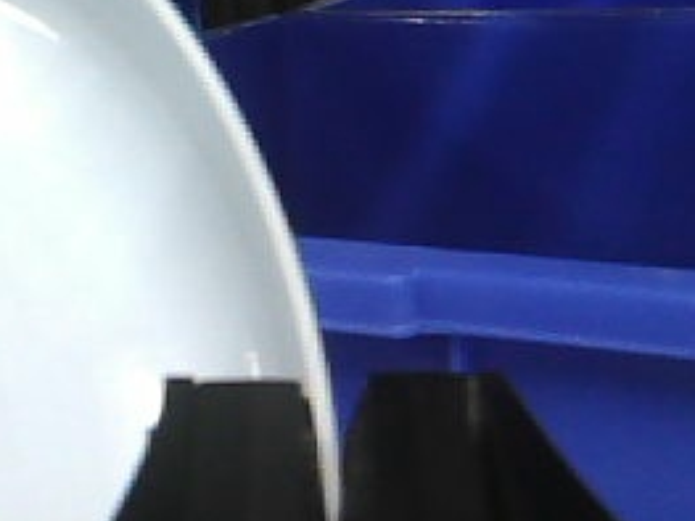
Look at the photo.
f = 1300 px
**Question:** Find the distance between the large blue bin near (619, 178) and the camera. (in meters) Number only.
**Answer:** 0.726

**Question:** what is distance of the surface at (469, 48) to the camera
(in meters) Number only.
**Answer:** 0.736

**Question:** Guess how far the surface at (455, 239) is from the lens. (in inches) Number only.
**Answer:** 30.3

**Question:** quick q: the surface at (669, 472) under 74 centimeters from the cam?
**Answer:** yes

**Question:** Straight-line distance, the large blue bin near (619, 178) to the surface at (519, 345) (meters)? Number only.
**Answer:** 0.448

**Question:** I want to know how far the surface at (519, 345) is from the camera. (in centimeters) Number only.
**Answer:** 29.7

